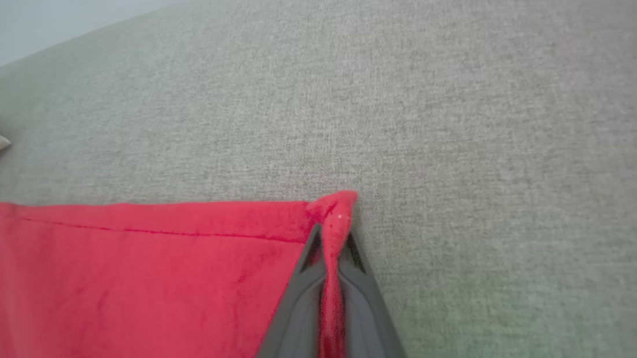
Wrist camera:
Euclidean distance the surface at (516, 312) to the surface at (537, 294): 0.8cm
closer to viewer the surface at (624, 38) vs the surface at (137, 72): the surface at (624, 38)
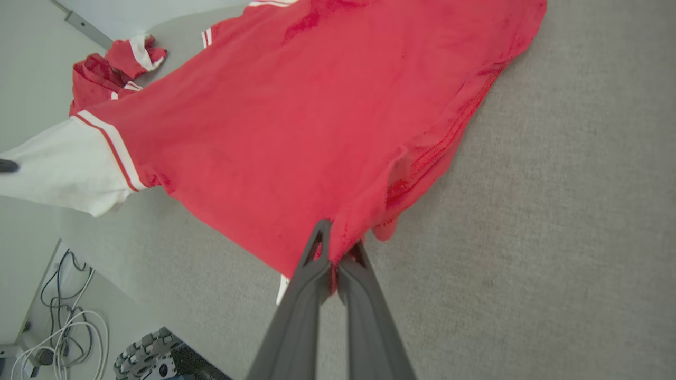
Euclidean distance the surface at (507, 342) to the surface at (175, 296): 30.5cm
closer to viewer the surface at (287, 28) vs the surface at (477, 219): the surface at (477, 219)
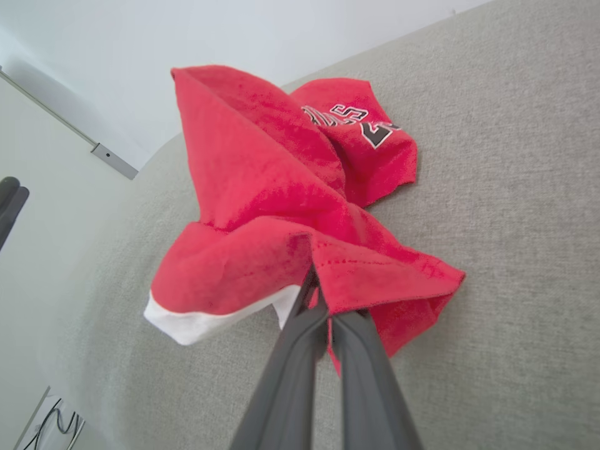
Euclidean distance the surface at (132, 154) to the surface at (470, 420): 147.7cm
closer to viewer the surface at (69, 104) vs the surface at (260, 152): the surface at (260, 152)
